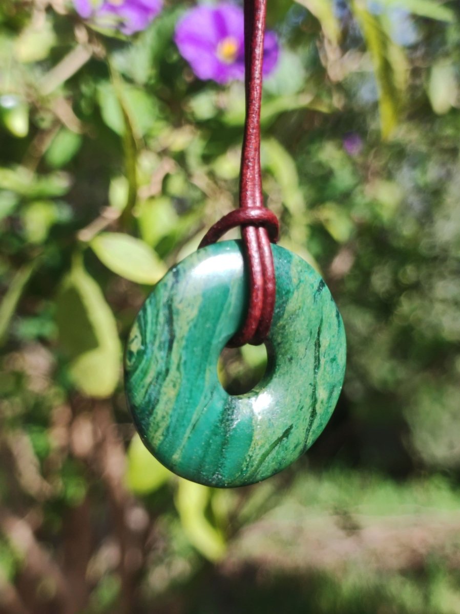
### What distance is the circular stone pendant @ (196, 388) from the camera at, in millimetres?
About 161mm.

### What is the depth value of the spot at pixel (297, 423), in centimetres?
About 16.8cm.

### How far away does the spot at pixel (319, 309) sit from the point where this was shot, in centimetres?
About 16.9cm.

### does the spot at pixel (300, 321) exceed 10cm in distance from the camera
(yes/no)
Yes.

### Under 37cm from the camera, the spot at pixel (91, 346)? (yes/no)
Yes.

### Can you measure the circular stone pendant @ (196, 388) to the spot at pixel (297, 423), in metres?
About 0.021m.

